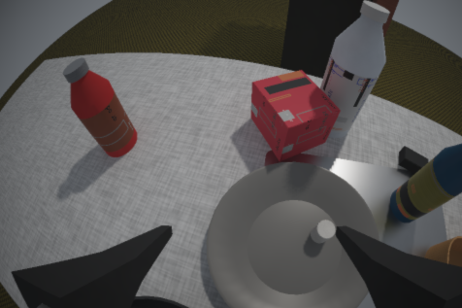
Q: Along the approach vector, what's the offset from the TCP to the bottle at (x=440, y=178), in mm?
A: 52 mm
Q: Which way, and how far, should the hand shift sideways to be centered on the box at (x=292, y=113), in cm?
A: 4.2 cm right
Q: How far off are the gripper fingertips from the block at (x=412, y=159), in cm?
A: 28.9 cm
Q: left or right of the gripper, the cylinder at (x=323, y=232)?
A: right
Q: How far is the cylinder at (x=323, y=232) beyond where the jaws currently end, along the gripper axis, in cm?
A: 8.6 cm
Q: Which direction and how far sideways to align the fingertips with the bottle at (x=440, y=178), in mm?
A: 192 mm right
